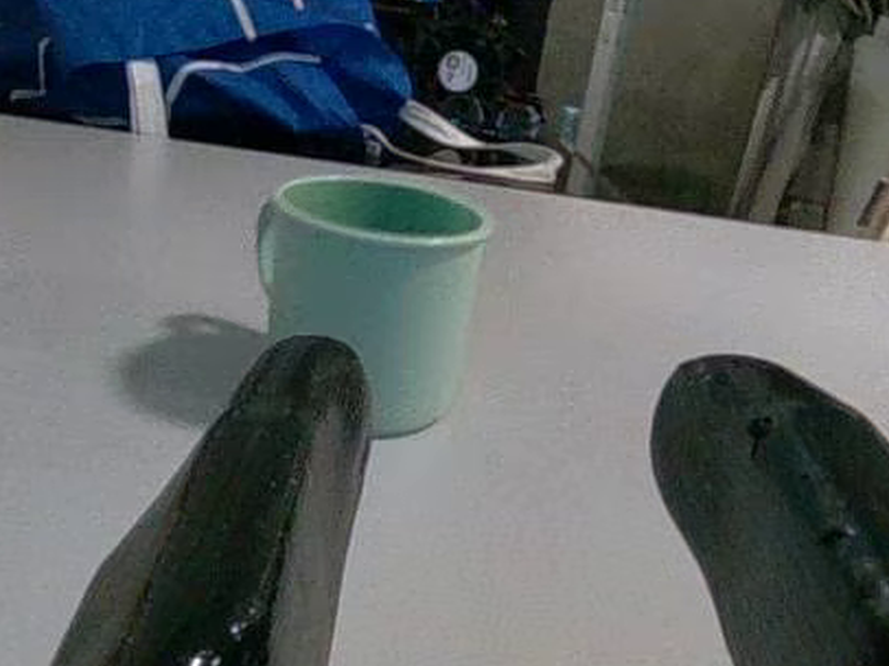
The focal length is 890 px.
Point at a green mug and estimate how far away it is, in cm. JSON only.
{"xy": [371, 263], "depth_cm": 29.9}
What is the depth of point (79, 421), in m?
0.297
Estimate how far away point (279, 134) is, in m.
0.774
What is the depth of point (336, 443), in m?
0.083
